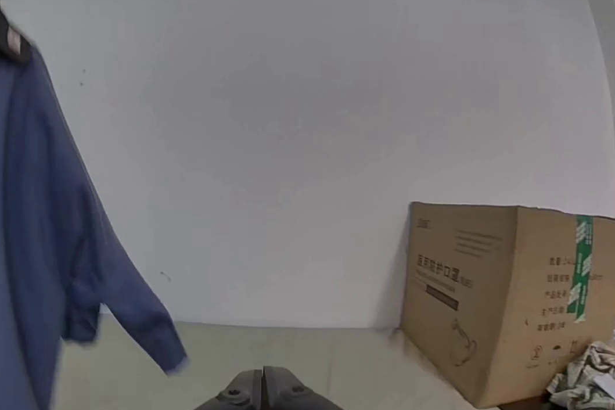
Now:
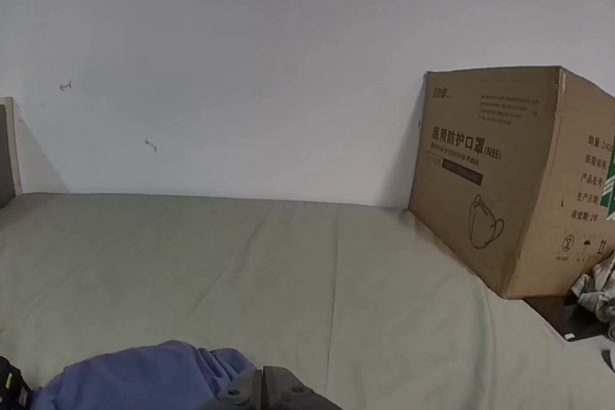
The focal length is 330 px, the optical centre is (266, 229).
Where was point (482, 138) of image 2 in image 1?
[457, 268]
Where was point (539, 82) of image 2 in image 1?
[501, 221]
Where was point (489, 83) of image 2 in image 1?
[462, 218]
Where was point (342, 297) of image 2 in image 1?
out of view
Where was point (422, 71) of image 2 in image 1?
[407, 201]
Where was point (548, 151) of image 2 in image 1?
[509, 282]
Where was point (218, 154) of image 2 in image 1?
[225, 285]
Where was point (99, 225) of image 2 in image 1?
[120, 347]
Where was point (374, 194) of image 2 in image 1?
[367, 317]
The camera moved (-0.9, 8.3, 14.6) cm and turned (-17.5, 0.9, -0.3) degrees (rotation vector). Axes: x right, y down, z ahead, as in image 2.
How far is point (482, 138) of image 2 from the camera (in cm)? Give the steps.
Match in image 1: (457, 268)
Lens distortion: too large to triangulate
Depth by eye ≈ 69.3 cm
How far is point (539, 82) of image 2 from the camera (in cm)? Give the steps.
Match in image 1: (501, 221)
Lens distortion: too large to triangulate
Depth by eye ≈ 47.0 cm
